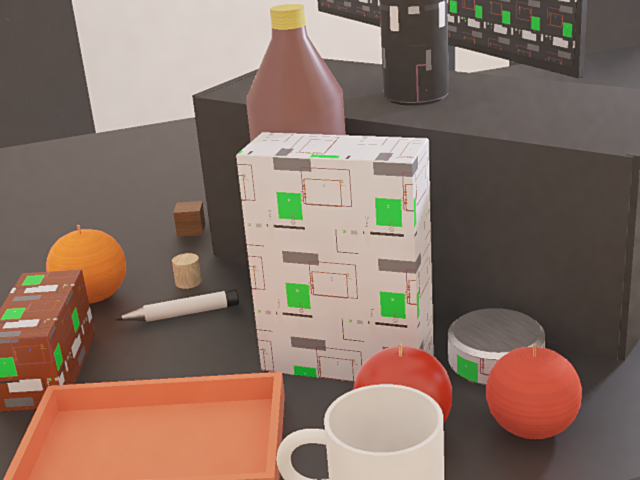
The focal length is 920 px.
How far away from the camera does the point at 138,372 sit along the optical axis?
0.866m

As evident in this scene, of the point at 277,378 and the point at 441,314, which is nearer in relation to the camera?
the point at 277,378

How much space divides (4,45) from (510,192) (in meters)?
1.818

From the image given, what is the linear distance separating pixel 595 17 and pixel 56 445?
1.677m

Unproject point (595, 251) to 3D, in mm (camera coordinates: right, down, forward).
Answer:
(237, 10, 796)

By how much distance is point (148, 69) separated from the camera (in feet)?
10.652

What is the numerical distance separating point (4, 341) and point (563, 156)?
50.1 centimetres

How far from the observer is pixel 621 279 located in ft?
2.599

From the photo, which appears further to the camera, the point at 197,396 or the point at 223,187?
the point at 223,187

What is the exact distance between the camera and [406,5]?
0.871 metres

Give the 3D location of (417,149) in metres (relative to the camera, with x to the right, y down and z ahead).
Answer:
(0.078, -0.073, 0.742)

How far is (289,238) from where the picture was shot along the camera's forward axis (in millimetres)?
782

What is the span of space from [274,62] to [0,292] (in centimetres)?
45.0

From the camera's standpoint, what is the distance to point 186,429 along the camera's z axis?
2.541 feet

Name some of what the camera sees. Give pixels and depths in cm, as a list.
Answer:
- cylinder (186, 270): 100.6 cm
- box (42, 336): 79.1 cm

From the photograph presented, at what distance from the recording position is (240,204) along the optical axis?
3.362 ft

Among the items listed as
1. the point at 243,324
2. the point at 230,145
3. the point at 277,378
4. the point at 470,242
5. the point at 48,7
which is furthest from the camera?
the point at 48,7

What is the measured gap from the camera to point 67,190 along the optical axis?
1318mm
